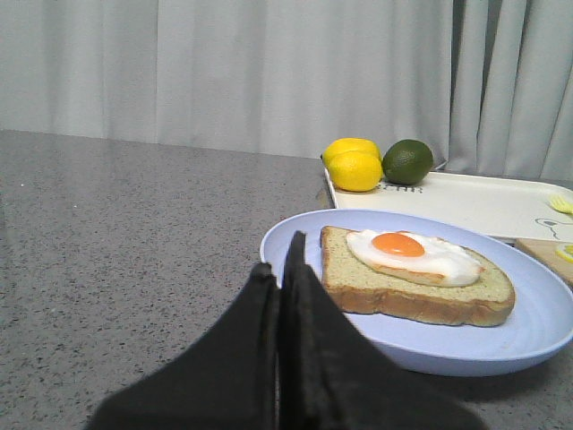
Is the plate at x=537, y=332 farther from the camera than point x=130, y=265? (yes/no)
No
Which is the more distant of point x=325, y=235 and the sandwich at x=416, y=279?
point x=325, y=235
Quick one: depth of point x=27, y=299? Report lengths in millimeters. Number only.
297
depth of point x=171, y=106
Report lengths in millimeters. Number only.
760
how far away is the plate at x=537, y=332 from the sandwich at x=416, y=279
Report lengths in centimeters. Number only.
8.3
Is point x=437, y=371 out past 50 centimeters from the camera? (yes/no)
No
